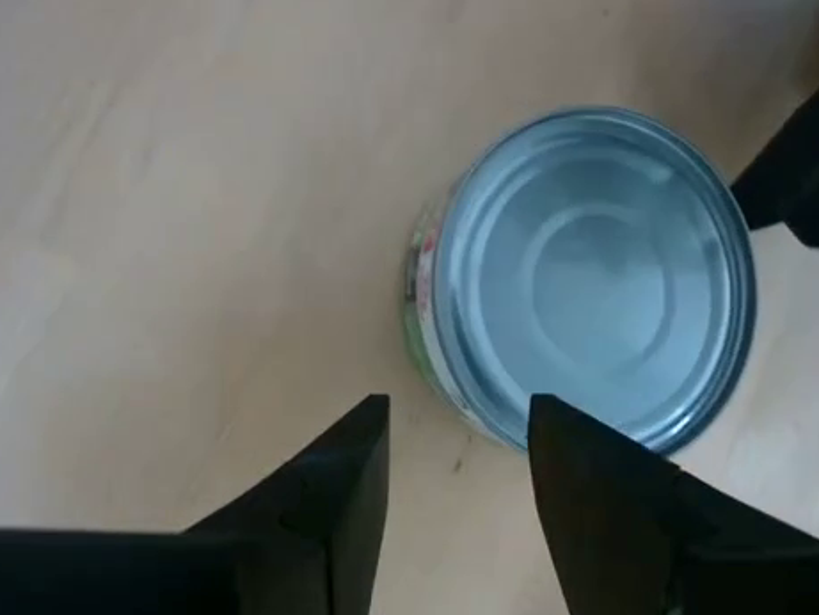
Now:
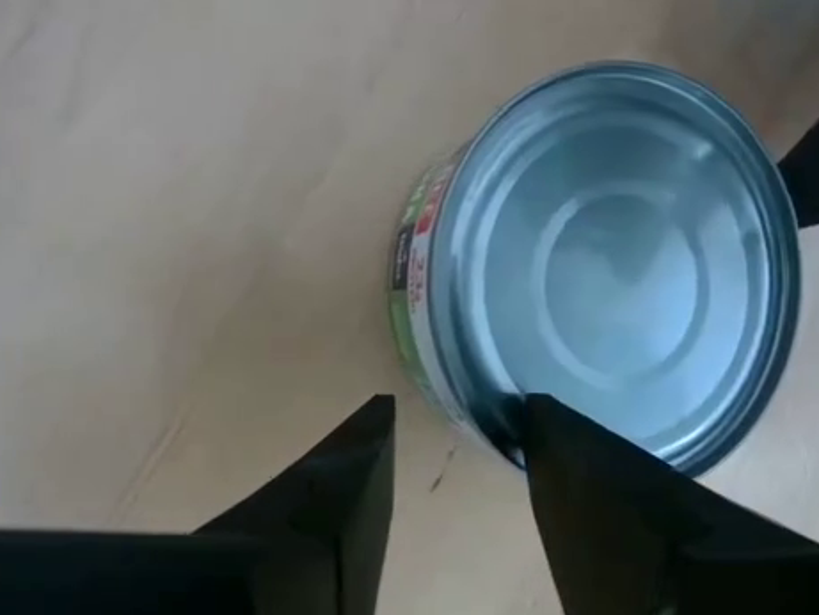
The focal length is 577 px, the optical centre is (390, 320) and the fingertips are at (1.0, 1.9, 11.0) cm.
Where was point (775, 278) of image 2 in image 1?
[734, 279]
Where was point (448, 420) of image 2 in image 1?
[460, 414]
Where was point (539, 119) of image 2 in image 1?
[520, 156]
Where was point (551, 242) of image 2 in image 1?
[536, 255]
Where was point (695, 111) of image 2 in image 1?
[655, 143]
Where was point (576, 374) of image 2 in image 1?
[566, 368]
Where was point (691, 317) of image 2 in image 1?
[662, 314]
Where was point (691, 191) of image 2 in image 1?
[656, 209]
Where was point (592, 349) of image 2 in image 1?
[578, 345]
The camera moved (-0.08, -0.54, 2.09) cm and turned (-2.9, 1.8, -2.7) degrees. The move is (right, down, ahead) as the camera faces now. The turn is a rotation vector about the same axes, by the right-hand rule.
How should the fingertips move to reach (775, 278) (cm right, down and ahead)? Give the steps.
Same point in image 1: (734, 279)
Lens distortion: small
Corrected for the turn = (734, 279) rotated by (2.9, -1.8, 2.7) degrees = (713, 266)
Shift in x = 713 - 775 = -62 px
Pixels from centre = 713 - 390 = 323 px
Depth = (focal length × move right - pixels from centre × move ahead) / shift = (577 × (-0.08) - 323 × 2.09) / (-62) = (-46.16 - 675.07) / (-62) = -721.23 / (-62) = 11.6 cm
Right of the camera = (x - centre x) × depth / focal length = (775 - 390) × 11.6 / 577 = 7.7 cm
Down from the camera = (y - centre y) × depth / focal length = (278 - 320) × 11.6 / 577 = -0.8 cm
Offset = (right, down, depth) - fingertips = (7.7, -0.8, 11.6) - (1.0, 1.9, 11.0) = (6.7, -2.7, 0.6) cm
Would closing now pinch that exact spot? no
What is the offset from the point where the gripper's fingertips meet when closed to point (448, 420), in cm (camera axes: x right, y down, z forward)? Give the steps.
Same point in image 1: (460, 414)
Lens distortion: small
Corrected for the turn = (460, 414) rotated by (2.9, -1.8, 2.7) degrees = (437, 387)
Shift in y = 387 - 420 = -33 px
Pixels from centre = 387 - 320 = 67 px
Depth = (focal length × move down - pixels from centre × move ahead) / shift = (577 × (-0.54) - 67 × 2.09) / (-33) = (-311.58 - 140.03) / (-33) = -451.61 / (-33) = 13.7 cm
Right of the camera = (x - centre x) × depth / focal length = (448 - 390) × 13.7 / 577 = 1.4 cm
Down from the camera = (y - centre y) × depth / focal length = (420 - 320) × 13.7 / 577 = 2.4 cm
Offset = (right, down, depth) - fingertips = (1.4, 2.4, 13.7) - (1.0, 1.9, 11.0) = (0.4, 0.5, 2.7) cm
Would closing now pinch that exact spot? no
